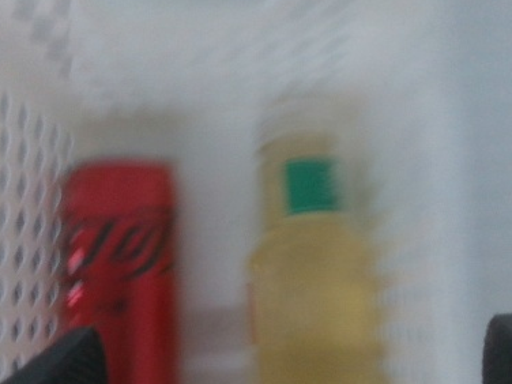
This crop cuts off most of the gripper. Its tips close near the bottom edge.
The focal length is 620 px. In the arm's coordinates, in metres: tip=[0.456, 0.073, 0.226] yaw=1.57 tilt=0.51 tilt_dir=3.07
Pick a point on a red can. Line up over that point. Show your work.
Red can: at (120, 290)
Spot straight below the gripper: (276, 332)
Offset right in the image ≈ -0.065 m
Offset up in the image ≈ 0.019 m
Image right, in the arm's axes = (cos(yaw), sin(yaw)) = (cos(1.57), sin(1.57)) = (0.001, 1.000)
Image up, in the arm's axes = (-sin(yaw), cos(yaw)) = (-1.000, 0.001)
Move = offset right × image right + offset up × image up = -0.065 × (0.001, 1.000) + 0.019 × (-1.000, 0.001) = (-0.019, -0.065) m
Goal = tip + move = (0.456, 0.073) + (-0.019, -0.065) = (0.437, 0.008) m
Length of the move = √((-0.019)² + (-0.065)²) = 0.068 m
Lined up before the move (within 0.02 m)? 0.068 ≥ 0.02, so no
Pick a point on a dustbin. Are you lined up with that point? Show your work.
Dustbin: at (3, 168)
Spot straight below the gripper: (276, 332)
Offset right in the image ≈ -0.111 m
Offset up in the image ≈ 0.071 m
Image right, in the arm's axes = (cos(yaw), sin(yaw)) = (cos(1.57), sin(1.57)) = (0.001, 1.000)
Image up, in the arm's axes = (-sin(yaw), cos(yaw)) = (-1.000, 0.001)
Move = offset right × image right + offset up × image up = -0.111 × (0.001, 1.000) + 0.071 × (-1.000, 0.001) = (-0.071, -0.111) m
Goal = tip + move = (0.456, 0.073) + (-0.071, -0.111) = (0.385, -0.038) m
Length of the move = √((-0.071)² + (-0.111)²) = 0.132 m
Lined up (within 0.02 m)? 0.132 ≥ 0.02, so no
